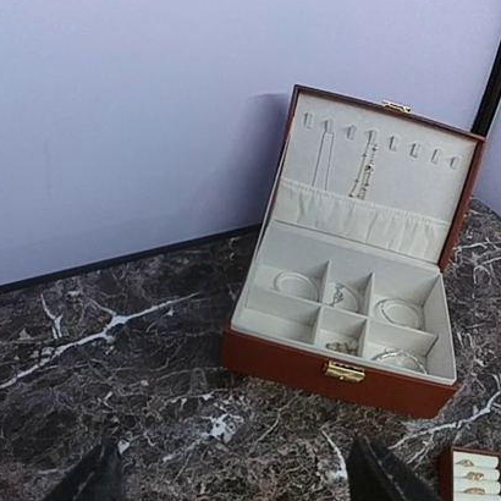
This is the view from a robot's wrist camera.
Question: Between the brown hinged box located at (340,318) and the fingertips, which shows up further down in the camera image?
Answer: the fingertips

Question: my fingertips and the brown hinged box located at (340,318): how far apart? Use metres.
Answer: 0.364

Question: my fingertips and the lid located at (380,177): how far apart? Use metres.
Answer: 0.433

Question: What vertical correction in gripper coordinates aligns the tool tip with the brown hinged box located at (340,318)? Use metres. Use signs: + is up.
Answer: -0.165

